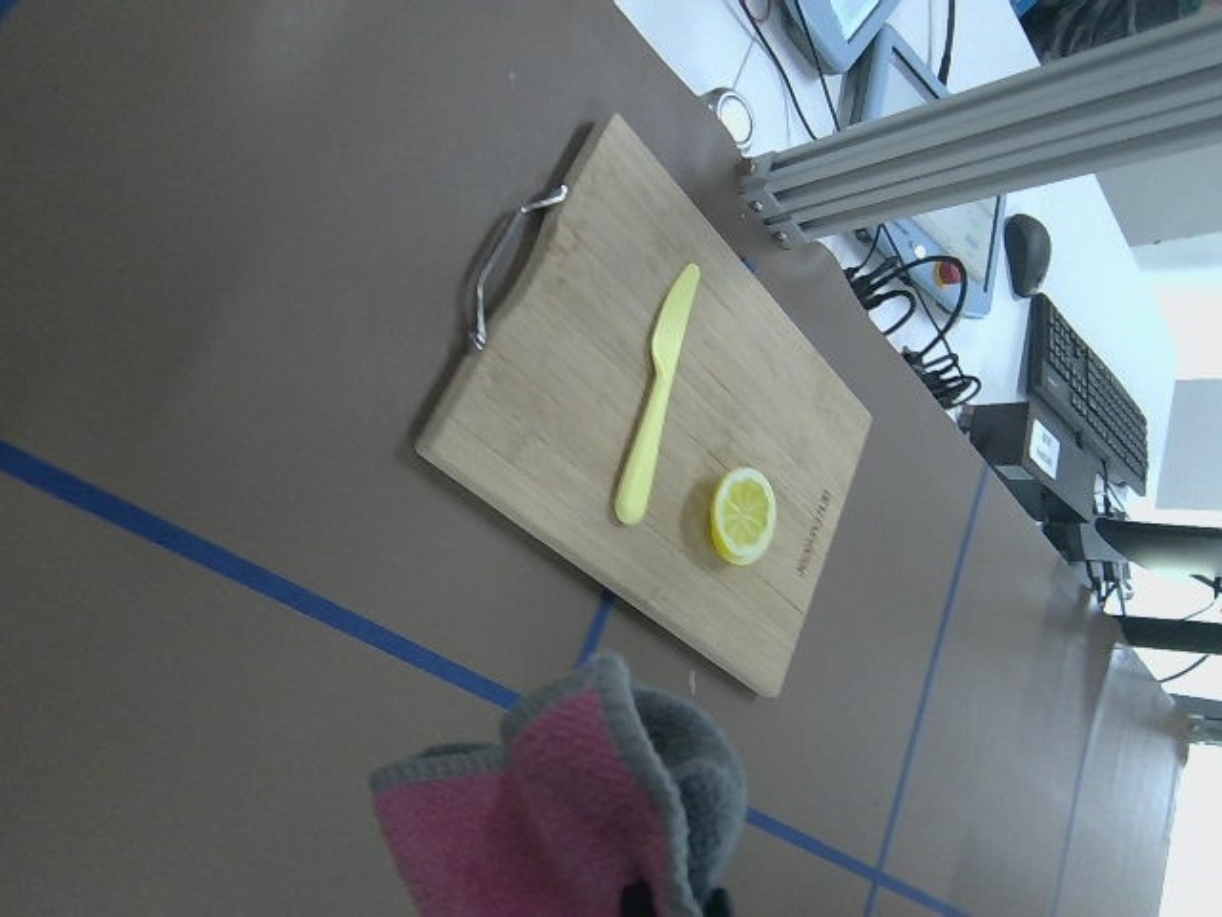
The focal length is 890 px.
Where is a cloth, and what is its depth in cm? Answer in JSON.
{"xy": [608, 791], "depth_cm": 15.1}
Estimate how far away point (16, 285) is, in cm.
32.1
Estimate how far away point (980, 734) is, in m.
0.893
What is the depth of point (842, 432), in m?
0.682
